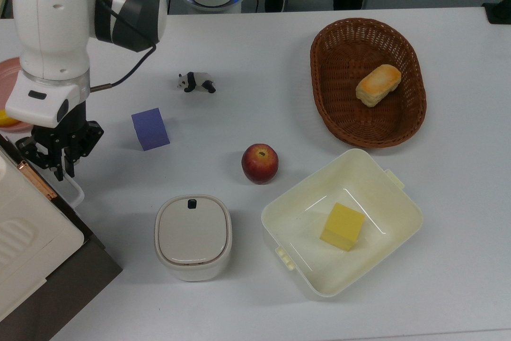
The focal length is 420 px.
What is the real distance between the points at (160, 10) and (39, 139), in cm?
26.5
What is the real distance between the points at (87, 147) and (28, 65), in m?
0.194
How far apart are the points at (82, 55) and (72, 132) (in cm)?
12.7
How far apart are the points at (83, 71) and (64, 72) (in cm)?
2.9
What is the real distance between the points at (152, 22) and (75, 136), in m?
0.221
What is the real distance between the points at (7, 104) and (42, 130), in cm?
8.9
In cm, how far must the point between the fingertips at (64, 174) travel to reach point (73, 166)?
3.1
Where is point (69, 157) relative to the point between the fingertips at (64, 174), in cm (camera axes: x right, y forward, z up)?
2.0, -2.9, 2.9
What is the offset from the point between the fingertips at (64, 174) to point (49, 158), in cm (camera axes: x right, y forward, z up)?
-0.3, -5.0, 2.7
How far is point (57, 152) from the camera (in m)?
0.666
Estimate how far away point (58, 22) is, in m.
0.493
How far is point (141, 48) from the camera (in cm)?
60.8
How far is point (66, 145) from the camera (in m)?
0.676
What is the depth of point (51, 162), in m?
0.686
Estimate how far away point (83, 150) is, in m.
0.707
